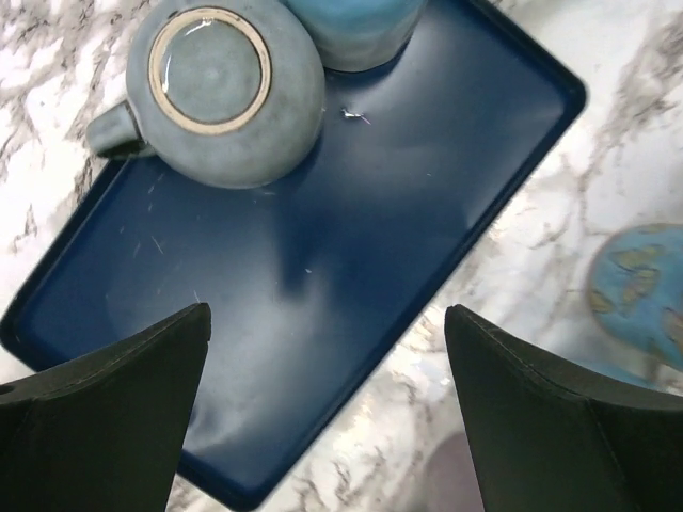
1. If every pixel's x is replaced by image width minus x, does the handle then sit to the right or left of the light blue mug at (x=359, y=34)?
right
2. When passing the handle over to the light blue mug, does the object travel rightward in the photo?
yes
